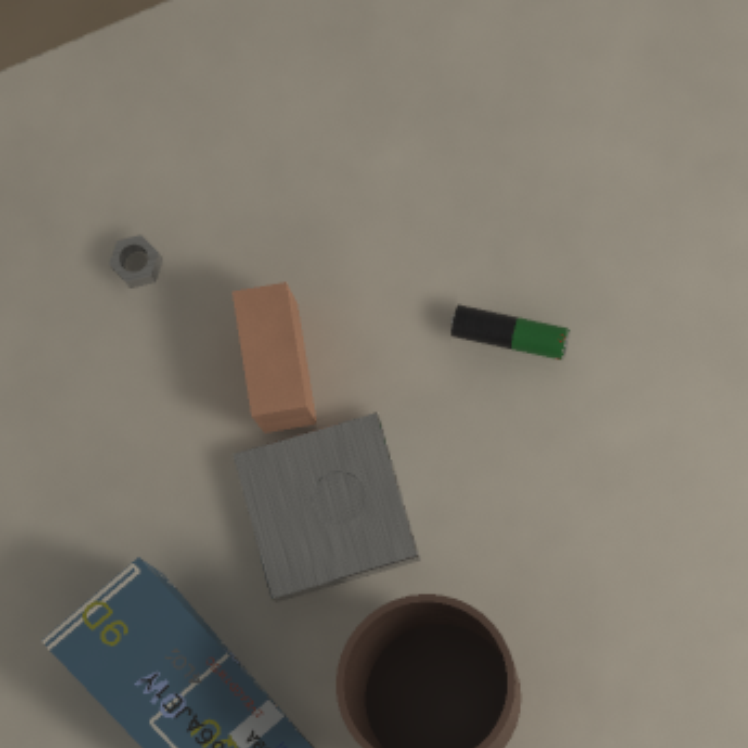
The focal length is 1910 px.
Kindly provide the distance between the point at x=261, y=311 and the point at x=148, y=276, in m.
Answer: 0.063 m.
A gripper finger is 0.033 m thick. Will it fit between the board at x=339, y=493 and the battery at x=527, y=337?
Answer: Yep.
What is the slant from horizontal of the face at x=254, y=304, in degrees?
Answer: 0 deg.
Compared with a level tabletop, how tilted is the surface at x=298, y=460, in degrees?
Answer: 0 deg.
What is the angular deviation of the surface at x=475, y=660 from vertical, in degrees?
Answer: 90 deg.
